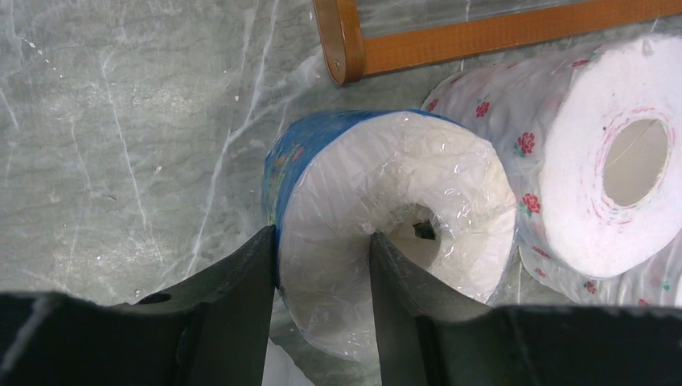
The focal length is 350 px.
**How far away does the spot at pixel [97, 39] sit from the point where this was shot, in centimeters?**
18.2 centimeters

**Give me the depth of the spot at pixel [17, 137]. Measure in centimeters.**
18.1 centimeters

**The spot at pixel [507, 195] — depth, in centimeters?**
15.1 centimeters

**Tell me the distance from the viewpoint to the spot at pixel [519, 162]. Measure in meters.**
0.151 meters

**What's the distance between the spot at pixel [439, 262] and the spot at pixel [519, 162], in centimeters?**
5.6 centimeters

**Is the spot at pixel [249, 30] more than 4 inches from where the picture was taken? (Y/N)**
Y

